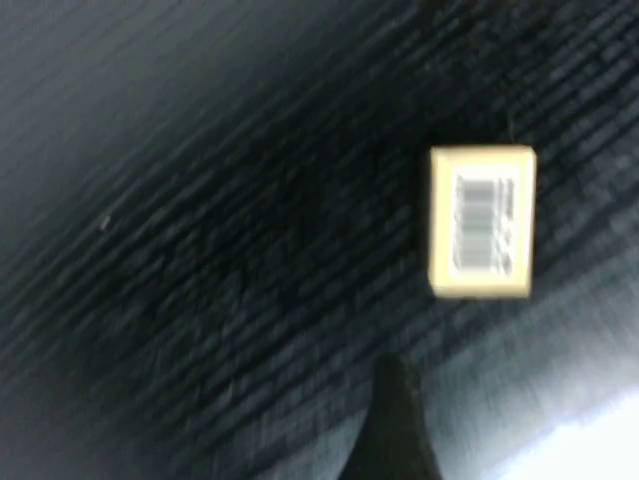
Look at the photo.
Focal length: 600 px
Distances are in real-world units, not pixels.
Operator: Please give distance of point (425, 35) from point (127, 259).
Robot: 9.9 centimetres.
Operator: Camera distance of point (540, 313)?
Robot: 15.6 centimetres.
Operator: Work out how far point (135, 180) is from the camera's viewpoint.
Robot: 16.6 centimetres.
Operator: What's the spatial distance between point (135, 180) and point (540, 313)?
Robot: 11.4 centimetres.
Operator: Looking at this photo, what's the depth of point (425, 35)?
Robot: 15.0 centimetres.
